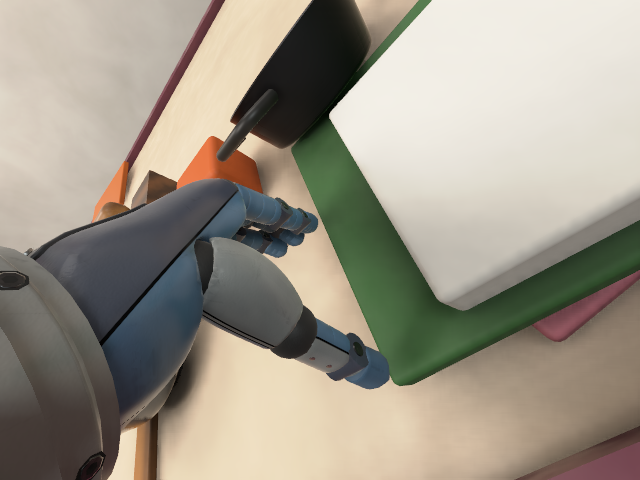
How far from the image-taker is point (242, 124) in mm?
193

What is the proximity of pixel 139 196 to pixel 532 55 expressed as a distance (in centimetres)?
45.1

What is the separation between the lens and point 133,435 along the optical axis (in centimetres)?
37.5

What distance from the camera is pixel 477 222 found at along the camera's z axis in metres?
0.103

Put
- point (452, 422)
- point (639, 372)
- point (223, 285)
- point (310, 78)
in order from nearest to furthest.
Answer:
1. point (223, 285)
2. point (639, 372)
3. point (452, 422)
4. point (310, 78)

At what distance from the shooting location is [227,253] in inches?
3.08

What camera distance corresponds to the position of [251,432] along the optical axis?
0.758ft

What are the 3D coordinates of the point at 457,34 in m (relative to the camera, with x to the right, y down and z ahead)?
(0.068, -0.101, 0.137)

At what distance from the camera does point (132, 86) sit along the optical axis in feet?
6.182

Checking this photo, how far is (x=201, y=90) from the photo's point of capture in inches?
29.32

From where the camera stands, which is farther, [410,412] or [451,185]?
[410,412]

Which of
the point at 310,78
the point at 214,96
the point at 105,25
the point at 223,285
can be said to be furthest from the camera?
the point at 105,25

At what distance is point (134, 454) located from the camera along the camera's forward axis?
14.03 inches

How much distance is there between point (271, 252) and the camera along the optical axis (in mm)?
186

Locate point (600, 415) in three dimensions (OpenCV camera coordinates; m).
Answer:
(0.110, 0.069, 0.109)

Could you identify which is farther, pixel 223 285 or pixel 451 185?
pixel 451 185

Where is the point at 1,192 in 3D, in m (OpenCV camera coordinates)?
(-2.329, -0.347, 2.028)

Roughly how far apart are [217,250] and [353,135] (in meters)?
0.120

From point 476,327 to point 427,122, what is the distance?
0.095 meters

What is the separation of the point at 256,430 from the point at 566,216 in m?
0.252

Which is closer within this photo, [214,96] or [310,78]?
[310,78]

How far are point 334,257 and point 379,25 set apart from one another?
0.824 feet

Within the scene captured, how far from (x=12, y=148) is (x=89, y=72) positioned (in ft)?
2.533
